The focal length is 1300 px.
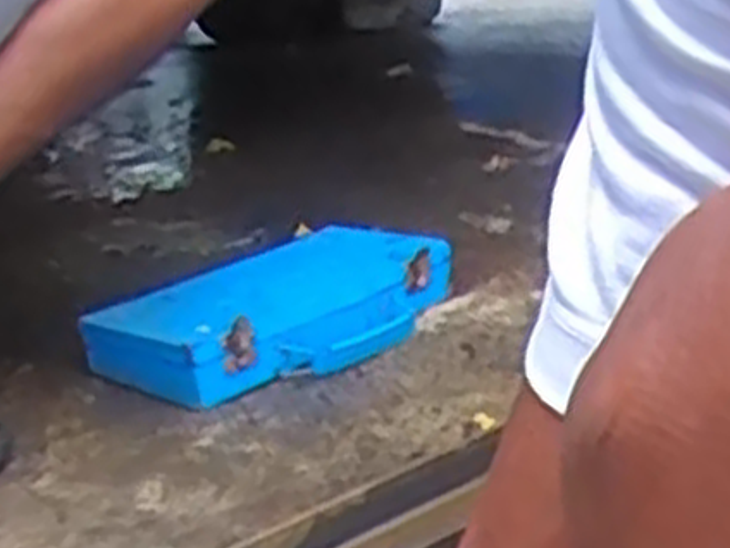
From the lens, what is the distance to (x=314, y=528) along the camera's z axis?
0.75 metres

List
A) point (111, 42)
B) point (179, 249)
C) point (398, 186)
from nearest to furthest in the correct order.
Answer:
point (111, 42), point (179, 249), point (398, 186)

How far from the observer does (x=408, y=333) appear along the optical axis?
1.09 meters

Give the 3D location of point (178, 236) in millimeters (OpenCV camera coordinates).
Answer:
(-216, -43, 1492)

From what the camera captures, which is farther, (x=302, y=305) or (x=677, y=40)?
(x=302, y=305)

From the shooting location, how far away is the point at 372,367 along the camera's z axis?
1030 mm

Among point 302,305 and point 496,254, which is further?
point 496,254

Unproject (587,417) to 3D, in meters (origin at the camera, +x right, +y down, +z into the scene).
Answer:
(0.040, 0.026, 0.235)

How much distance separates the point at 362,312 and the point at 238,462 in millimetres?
230

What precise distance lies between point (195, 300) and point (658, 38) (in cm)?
76.4

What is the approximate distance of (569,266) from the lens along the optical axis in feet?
1.06

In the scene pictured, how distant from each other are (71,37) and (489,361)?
15.99 inches

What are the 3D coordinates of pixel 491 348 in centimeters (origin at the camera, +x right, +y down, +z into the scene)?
(10.0, 6.0, 104.2)

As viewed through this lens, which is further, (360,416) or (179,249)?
(179,249)

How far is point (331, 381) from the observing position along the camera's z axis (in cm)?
101.5

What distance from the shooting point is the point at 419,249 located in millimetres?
1152

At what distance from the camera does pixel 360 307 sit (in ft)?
3.56

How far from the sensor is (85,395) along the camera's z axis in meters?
1.01

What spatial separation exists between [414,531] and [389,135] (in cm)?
182.8

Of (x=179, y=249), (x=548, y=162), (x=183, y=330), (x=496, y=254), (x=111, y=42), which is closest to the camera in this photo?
(x=111, y=42)

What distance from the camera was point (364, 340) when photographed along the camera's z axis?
1.06 m

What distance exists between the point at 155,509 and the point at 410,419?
20.2 cm

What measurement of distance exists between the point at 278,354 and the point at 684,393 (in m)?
0.81
